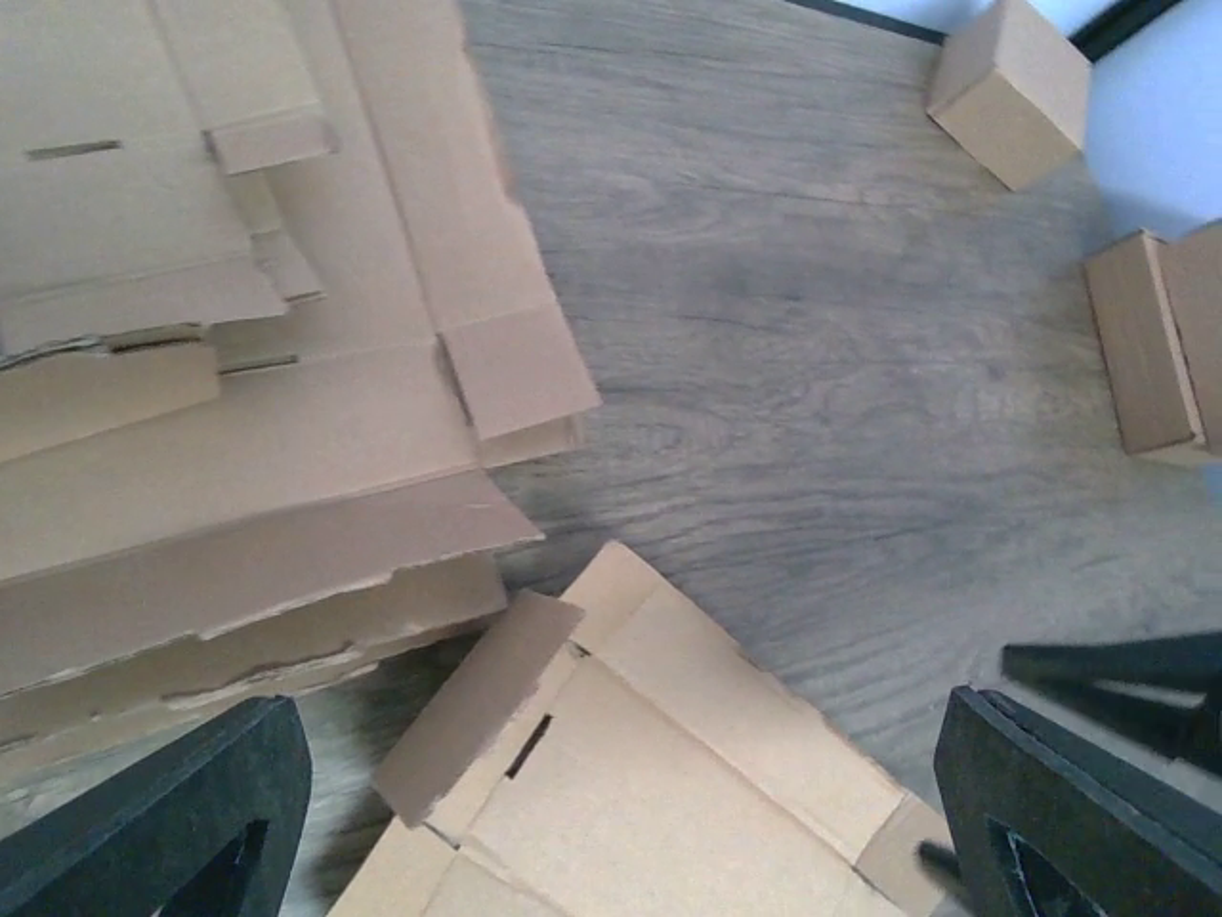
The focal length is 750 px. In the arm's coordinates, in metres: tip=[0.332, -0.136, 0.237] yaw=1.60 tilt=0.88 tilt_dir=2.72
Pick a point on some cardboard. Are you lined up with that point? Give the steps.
Cardboard: pixel (65, 396)
Spot straight below the gripper: (349, 731)
Error right in the image ~ -0.104 m
Error up in the image ~ 0.100 m
Image right, in the arm's axes = (cos(yaw), sin(yaw)) = (cos(1.60), sin(1.60)) = (-0.029, 1.000)
Image up, in the arm's axes = (-sin(yaw), cos(yaw)) = (-1.000, -0.029)
Move = error right * image right + error up * image up = -0.104 * (-0.029, 1.000) + 0.100 * (-1.000, -0.029) = (-0.097, -0.107) m
Goal = tip + move = (0.332, -0.136) + (-0.097, -0.107) = (0.235, -0.243) m
Length of the move = sqrt((-0.097)**2 + (-0.107)**2) = 0.144 m
Lined up (within 0.02 m)? 0.144 >= 0.02, so no
